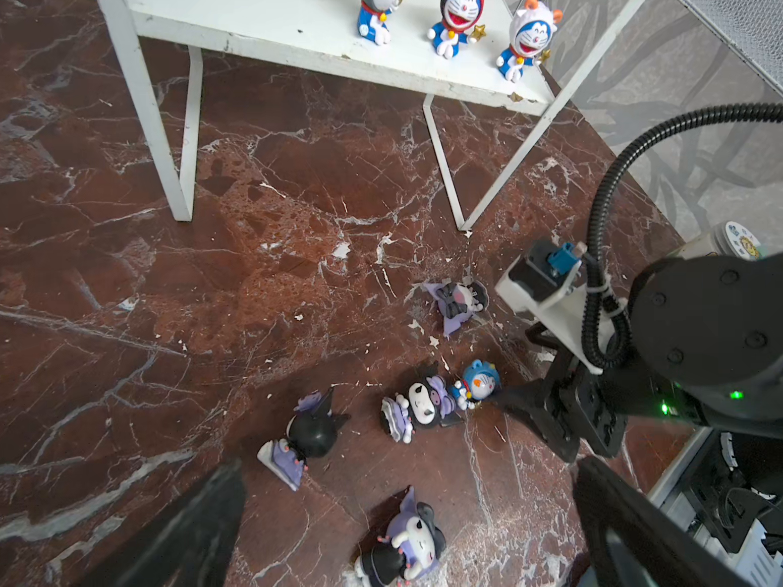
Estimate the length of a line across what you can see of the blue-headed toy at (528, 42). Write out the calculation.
Actual size ~ 2.7 cm
Edges: (509, 33), (543, 49)
Size in pixels = sqrt((543 - 509)**2 + (49 - 33)**2) = 38 px
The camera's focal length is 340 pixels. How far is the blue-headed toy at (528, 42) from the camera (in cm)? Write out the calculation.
Depth = focal length * actual size / size in pixels = 340 * 2.7 / 38 = 24.2 cm
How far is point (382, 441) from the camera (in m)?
0.277
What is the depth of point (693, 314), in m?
0.150
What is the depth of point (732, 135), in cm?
54.7
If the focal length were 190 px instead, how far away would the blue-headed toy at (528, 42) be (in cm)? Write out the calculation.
Depth = focal length * actual size / size in pixels = 190 * 2.7 / 38 = 13.5 cm
